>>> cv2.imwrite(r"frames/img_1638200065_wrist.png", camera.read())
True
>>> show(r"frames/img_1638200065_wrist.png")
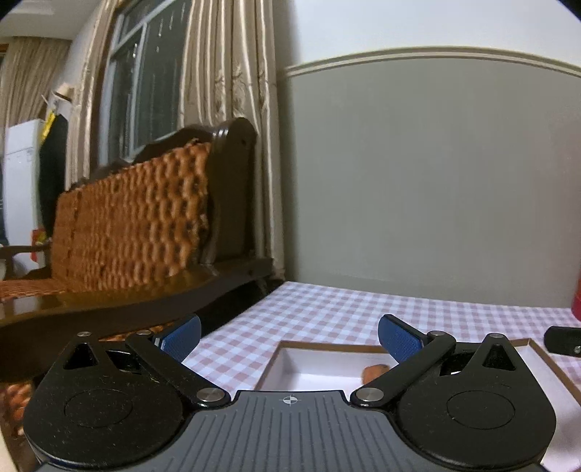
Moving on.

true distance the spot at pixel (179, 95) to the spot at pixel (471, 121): 0.788 m
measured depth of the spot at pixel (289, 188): 0.669 m
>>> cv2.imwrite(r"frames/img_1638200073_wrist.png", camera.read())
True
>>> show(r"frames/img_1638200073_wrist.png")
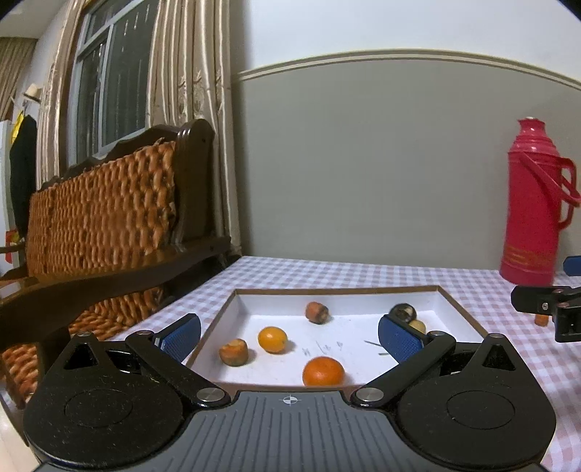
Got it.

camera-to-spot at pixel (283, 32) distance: 0.628 m
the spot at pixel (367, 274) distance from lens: 0.578 m
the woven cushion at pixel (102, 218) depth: 0.743 m
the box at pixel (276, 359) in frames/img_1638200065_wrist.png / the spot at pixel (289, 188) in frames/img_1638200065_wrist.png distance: 0.480 m
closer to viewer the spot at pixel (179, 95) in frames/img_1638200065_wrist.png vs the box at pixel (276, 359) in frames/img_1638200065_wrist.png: The box at pixel (276, 359) in frames/img_1638200065_wrist.png
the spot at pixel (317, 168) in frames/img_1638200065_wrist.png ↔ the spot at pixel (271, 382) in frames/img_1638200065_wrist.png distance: 0.503 m
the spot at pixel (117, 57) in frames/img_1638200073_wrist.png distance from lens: 1.026 m
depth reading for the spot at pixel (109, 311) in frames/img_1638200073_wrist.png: 0.723 m
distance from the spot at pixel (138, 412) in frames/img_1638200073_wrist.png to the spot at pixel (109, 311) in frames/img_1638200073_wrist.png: 0.887 m
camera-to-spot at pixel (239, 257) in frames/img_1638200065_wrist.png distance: 0.606 m
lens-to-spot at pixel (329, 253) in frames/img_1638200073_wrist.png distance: 0.728 m
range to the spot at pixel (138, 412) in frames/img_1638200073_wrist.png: 0.048 m
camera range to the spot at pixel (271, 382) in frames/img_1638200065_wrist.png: 0.251 m
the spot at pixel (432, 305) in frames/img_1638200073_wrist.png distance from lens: 0.383 m
